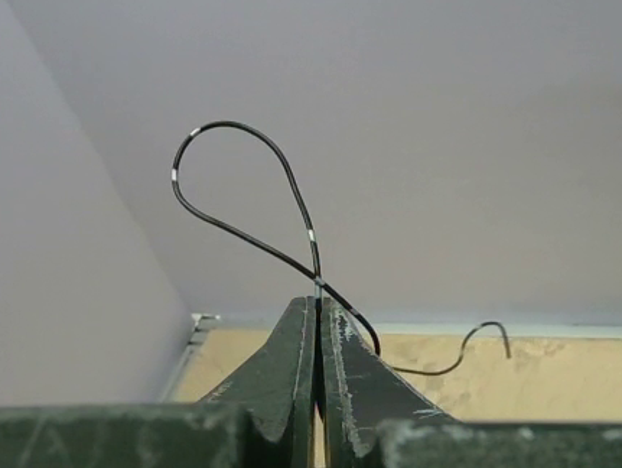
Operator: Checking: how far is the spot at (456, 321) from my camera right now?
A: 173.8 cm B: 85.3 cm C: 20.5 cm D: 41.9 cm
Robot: B: 85.3 cm
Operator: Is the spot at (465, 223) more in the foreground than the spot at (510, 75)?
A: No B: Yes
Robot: A: No
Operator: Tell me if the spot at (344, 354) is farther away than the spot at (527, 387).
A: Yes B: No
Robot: B: No
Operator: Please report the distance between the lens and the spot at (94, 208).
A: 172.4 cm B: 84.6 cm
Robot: B: 84.6 cm
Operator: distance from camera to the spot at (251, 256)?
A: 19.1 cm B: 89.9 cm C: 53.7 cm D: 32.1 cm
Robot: B: 89.9 cm
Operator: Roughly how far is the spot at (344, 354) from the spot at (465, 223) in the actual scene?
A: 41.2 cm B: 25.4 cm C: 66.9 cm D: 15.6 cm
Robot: C: 66.9 cm
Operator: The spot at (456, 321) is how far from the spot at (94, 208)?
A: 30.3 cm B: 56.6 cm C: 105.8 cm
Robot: B: 56.6 cm
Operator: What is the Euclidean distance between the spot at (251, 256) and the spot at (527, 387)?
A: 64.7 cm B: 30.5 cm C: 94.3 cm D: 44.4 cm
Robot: D: 44.4 cm
